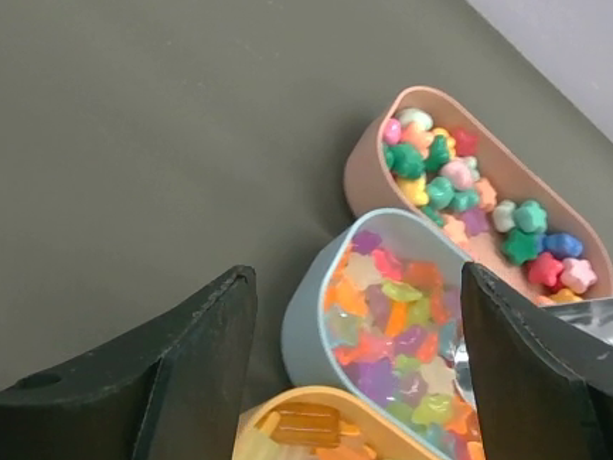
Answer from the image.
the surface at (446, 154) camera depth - 0.332 m
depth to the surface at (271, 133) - 0.309 m
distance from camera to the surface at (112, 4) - 0.292 m
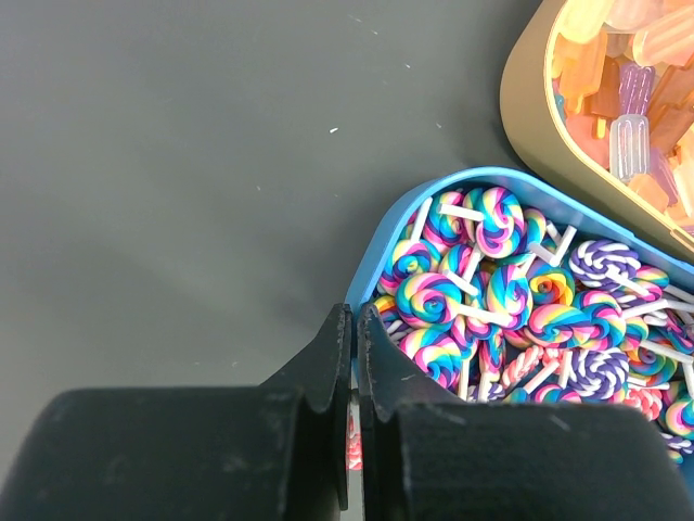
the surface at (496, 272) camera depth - 0.155 m
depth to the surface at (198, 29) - 0.158 m
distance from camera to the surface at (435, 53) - 0.172 m
